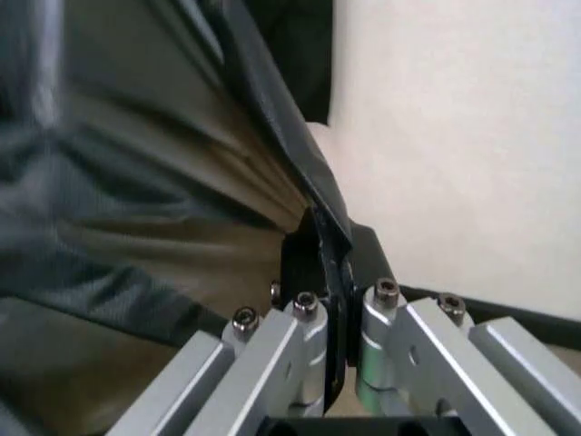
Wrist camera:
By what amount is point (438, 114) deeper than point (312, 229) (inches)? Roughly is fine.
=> 8 inches
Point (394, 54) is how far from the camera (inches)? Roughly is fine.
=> 12 inches
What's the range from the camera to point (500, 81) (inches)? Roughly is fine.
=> 11 inches
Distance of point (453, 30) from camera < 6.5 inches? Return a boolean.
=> False
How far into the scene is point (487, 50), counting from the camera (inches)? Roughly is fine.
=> 11 inches
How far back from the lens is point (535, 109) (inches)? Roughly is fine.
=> 12 inches
